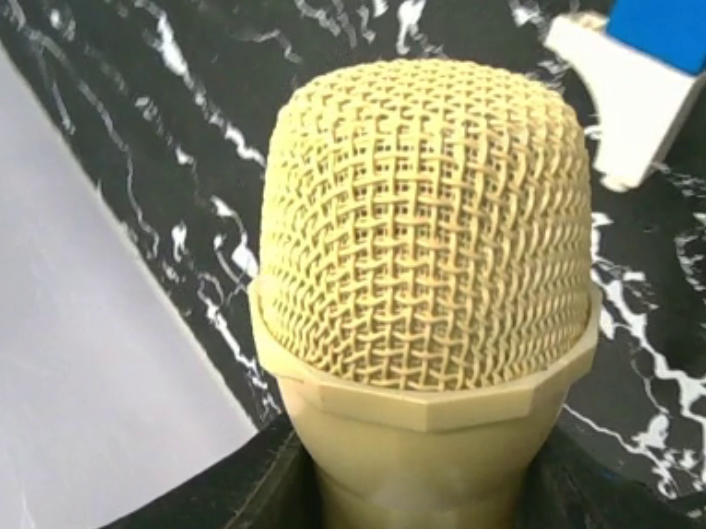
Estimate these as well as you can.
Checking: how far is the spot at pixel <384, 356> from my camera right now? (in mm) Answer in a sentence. It's about 96 mm away.
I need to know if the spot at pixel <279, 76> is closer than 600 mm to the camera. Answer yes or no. Yes
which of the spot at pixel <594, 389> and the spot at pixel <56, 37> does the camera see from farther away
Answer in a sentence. The spot at pixel <56, 37> lies farther out.
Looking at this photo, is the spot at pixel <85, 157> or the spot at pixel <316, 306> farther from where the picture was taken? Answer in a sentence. My answer is the spot at pixel <85, 157>.
